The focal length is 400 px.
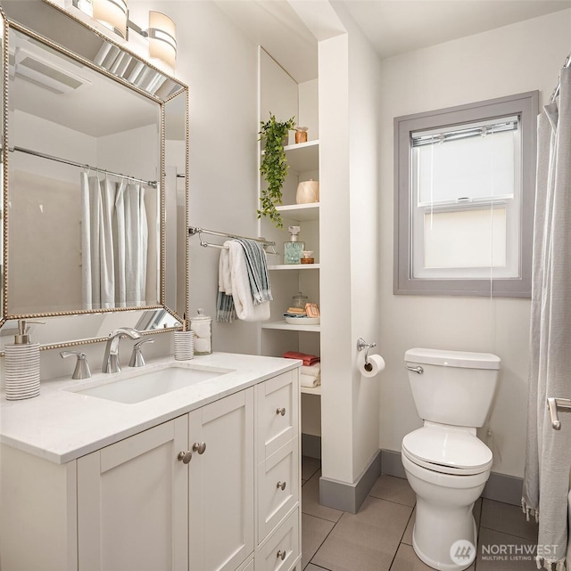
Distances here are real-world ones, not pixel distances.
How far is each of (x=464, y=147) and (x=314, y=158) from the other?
0.88m

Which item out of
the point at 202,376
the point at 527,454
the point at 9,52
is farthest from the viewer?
the point at 527,454

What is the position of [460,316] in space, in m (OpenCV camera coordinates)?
(1.00, 0.18, 2.27)

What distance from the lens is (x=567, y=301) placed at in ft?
4.87

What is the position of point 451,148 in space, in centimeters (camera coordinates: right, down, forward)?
(99, -81, 236)

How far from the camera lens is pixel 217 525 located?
1.13 m

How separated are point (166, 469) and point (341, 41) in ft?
6.75

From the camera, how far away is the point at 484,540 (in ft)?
5.98

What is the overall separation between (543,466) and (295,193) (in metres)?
2.04

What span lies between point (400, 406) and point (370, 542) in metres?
0.83

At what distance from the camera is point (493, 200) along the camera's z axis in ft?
7.33

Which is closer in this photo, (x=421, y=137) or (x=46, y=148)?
(x=46, y=148)

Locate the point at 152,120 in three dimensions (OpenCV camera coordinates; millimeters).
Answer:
(-538, -666, 1605)

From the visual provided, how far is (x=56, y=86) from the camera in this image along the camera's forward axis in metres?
1.27

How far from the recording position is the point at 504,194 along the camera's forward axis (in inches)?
87.1

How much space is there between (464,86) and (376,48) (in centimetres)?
56

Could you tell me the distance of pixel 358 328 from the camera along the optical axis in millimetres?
2109

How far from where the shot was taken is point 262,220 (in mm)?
2408

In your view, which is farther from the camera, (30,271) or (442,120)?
(442,120)

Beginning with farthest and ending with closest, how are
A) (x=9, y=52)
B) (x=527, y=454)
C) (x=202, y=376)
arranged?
(x=527, y=454) → (x=202, y=376) → (x=9, y=52)

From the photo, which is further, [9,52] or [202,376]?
[202,376]

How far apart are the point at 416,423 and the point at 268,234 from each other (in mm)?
1452

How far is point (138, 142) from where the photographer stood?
155 centimetres
